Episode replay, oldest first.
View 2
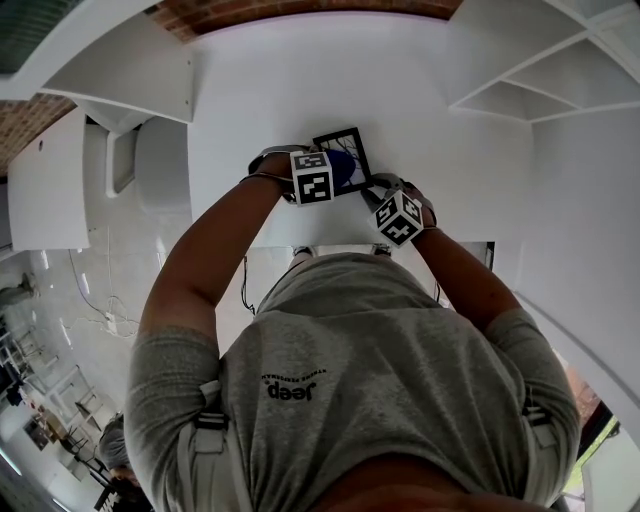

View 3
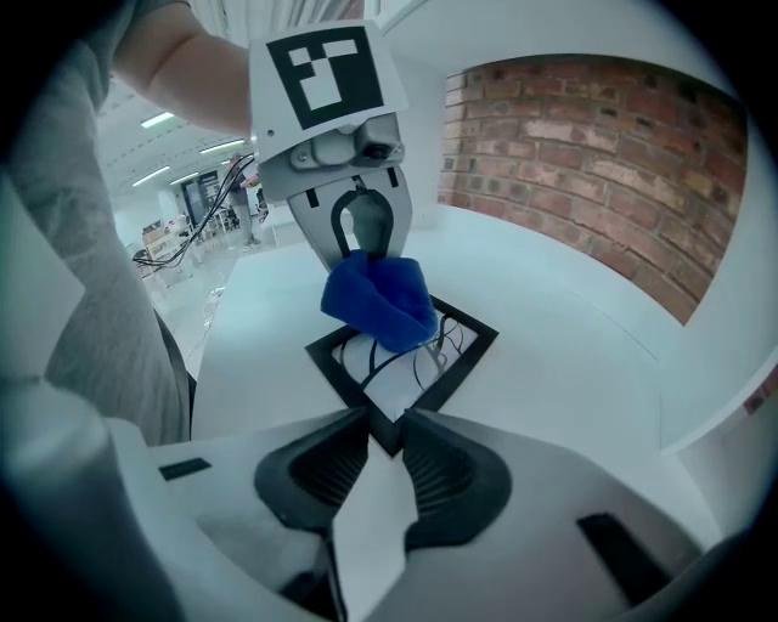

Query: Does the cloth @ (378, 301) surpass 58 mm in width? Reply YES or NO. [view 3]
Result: YES
